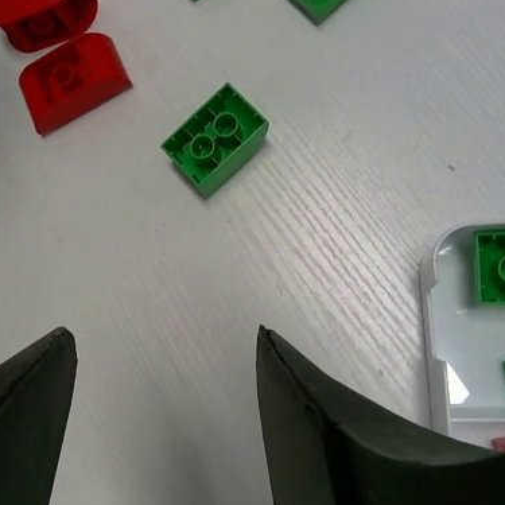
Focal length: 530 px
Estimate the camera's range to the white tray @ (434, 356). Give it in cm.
23.2
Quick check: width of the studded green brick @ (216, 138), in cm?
4.9
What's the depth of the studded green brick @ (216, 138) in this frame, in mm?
274
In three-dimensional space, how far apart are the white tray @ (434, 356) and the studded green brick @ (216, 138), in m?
0.149
